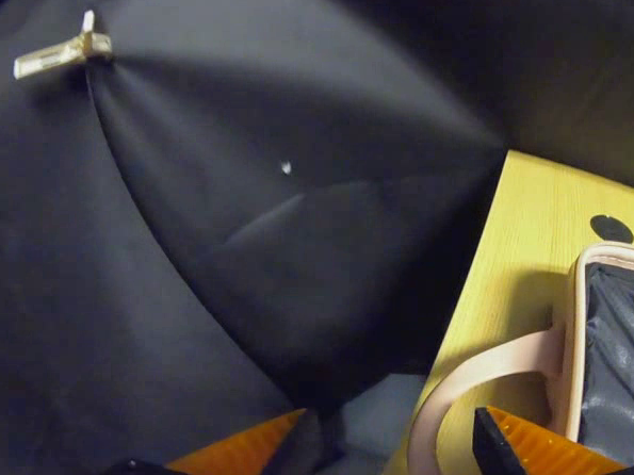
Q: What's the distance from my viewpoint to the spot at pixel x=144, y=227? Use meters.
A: Approximately 0.343 m.
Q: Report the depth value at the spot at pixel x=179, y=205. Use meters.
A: Approximately 0.354 m.
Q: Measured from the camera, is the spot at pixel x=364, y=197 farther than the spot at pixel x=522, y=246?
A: Yes.
